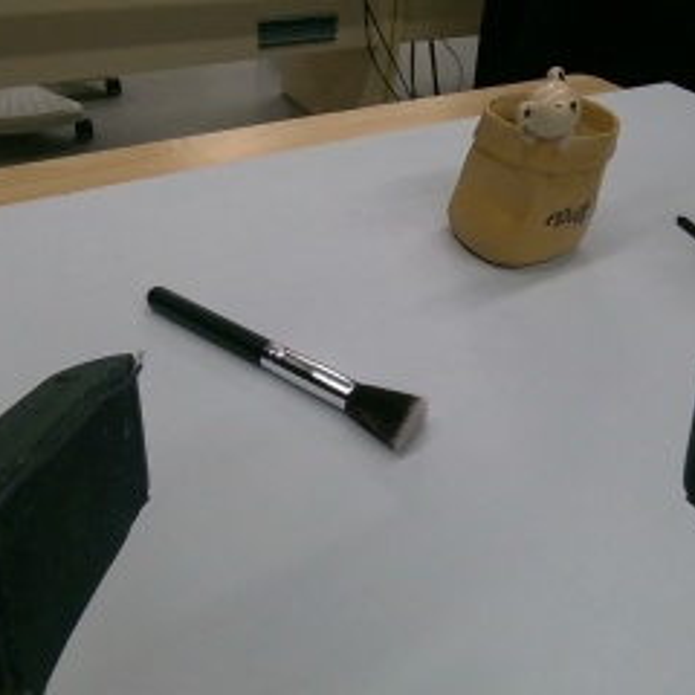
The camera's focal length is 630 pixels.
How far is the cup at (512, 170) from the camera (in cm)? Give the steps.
True span: about 7.5 cm
Edges: (466, 154), (595, 200)
Apparent span = sqrt((595 - 466)^2 + (200 - 154)^2) = 137 px
Distance from the camera = focal length * true span / apparent span = 630 * 7.5 / 137 = 34.5 cm
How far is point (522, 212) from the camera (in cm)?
33.9
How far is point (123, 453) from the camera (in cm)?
8.8
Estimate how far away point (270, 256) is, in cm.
35.5
